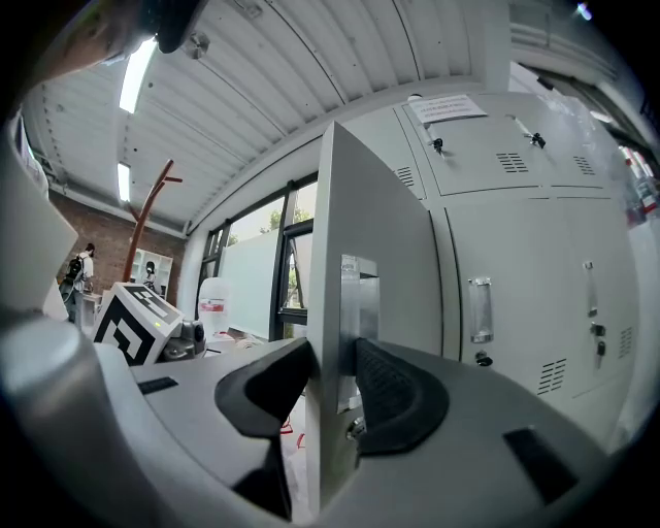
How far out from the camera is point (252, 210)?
2.19 m

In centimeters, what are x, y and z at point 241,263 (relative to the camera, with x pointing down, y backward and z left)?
(2.2, -199.8, 126.5)

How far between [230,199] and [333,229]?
8.712 feet

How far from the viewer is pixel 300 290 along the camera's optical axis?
151.7 centimetres

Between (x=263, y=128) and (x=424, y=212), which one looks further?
(x=263, y=128)

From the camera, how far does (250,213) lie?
225.0cm

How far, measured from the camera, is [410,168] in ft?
1.05

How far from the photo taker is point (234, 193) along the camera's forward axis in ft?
6.51

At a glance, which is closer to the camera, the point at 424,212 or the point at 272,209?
the point at 424,212

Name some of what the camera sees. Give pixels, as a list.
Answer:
- metal handle plate [357,299]
- door [372,217]

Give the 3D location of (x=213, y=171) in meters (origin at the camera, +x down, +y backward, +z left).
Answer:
(-1.341, -1.791, 1.757)

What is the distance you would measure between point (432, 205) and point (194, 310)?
3.95m

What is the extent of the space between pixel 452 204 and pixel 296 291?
4.784 ft

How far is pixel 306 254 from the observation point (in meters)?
1.51

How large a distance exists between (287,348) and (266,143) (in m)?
2.17

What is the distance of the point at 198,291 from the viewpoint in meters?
2.66

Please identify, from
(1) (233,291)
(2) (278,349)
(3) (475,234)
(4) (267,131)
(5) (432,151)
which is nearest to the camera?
(2) (278,349)

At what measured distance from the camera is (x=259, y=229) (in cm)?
200.1
